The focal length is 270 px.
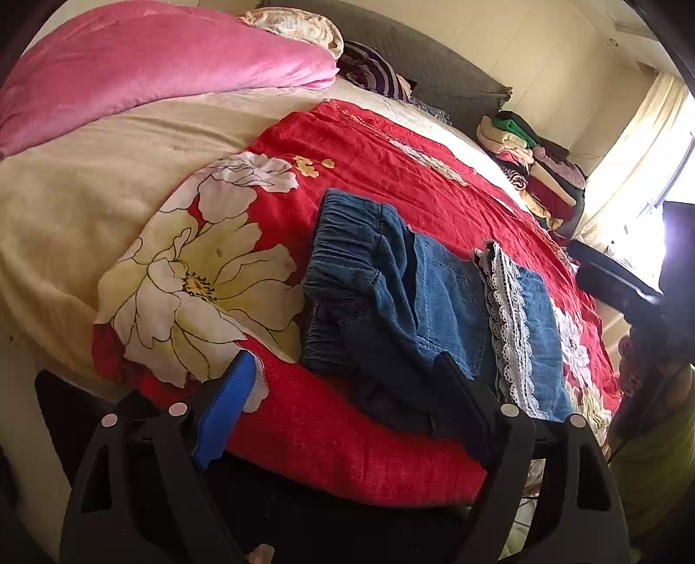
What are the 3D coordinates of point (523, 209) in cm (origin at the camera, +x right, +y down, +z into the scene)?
(65.2, -27.9, 78.7)

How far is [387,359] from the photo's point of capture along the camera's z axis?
141 mm

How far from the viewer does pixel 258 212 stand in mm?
191

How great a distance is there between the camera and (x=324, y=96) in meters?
0.68

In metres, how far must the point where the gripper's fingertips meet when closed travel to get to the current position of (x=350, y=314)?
0.02

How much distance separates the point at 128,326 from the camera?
0.11m

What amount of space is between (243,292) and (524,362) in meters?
0.26

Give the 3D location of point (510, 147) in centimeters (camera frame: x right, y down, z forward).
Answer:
(113.6, -95.3, 138.9)

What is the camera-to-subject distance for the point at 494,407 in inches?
2.70

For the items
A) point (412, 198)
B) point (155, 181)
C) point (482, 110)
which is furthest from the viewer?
point (482, 110)

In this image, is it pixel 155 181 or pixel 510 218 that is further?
pixel 510 218

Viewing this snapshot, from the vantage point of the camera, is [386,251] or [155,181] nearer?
[386,251]

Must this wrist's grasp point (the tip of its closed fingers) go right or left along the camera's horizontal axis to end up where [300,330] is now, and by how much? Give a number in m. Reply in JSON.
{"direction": "left", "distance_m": 0.028}

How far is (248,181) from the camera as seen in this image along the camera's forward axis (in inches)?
8.06

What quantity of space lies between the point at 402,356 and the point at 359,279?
4.8 cm

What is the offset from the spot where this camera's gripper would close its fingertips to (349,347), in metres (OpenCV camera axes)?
(0.003, -0.001, 0.013)

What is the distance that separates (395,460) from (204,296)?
5.96 inches

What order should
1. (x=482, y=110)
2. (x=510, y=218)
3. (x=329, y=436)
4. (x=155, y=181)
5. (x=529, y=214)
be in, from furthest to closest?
(x=482, y=110), (x=529, y=214), (x=510, y=218), (x=155, y=181), (x=329, y=436)

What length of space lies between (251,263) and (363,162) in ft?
0.80

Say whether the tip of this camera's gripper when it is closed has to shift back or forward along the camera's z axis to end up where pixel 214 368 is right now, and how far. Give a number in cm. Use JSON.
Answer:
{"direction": "back", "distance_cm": 2.0}

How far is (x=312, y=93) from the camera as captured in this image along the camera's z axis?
2.113 ft

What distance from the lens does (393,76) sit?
3.999ft

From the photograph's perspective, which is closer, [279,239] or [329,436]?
[329,436]

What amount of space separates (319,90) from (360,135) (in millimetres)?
567

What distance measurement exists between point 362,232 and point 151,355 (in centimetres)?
13.8

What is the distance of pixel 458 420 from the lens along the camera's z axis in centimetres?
7.7

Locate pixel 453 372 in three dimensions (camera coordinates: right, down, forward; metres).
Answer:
(0.040, 0.032, 0.088)
